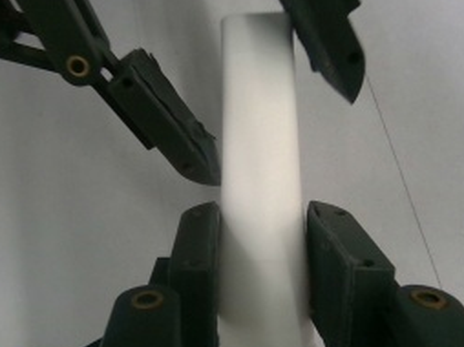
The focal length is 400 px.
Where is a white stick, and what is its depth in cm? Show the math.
Pixel: (263, 296)
Opposite edges: (222, 189), (301, 183)
Apparent size = sqrt((301 - 222)^2 + (189 - 183)^2) = 79 px
Real size: about 1.7 cm
Distance = focal length * real size / apparent size = 400 * 1.7 / 79 = 8.6 cm
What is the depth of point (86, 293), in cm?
14.7
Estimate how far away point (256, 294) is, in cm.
8.0
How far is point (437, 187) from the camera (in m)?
0.148
